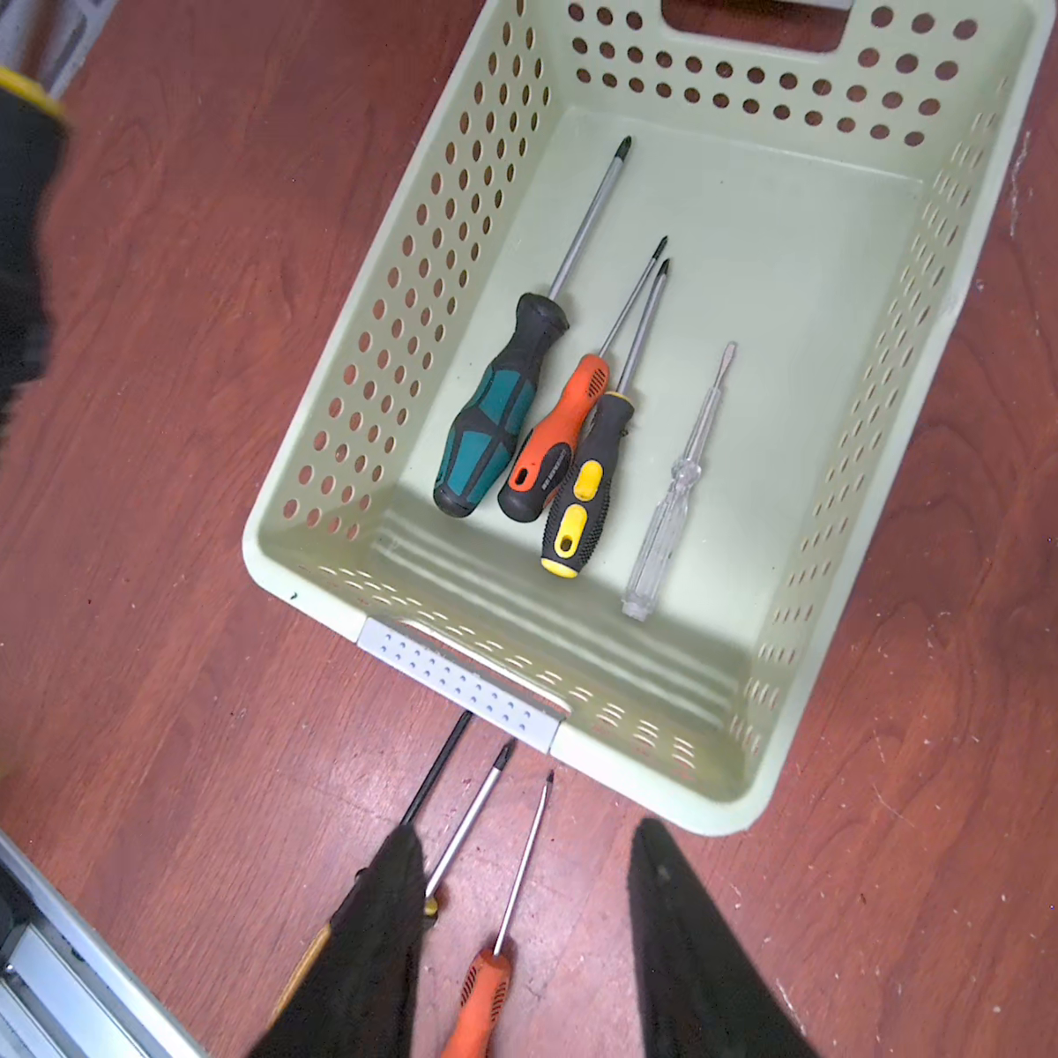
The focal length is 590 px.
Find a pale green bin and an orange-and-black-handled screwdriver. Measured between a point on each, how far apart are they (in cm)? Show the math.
Pale green bin: at (816, 174), depth ~ 29.3 cm
Orange-and-black-handled screwdriver: at (493, 967), depth ~ 25.3 cm
Difference across the image ~ 37.2 cm
Depth difference = 29.3 - 25.3 = 4.0 cm
Straight-line distance = sqrt(difference across the image**2 + depth difference**2) = sqrt(37.2**2 + 4.0**2) = 37.4 cm
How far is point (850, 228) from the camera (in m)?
0.28
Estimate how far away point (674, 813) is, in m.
0.18
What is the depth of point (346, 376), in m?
0.26
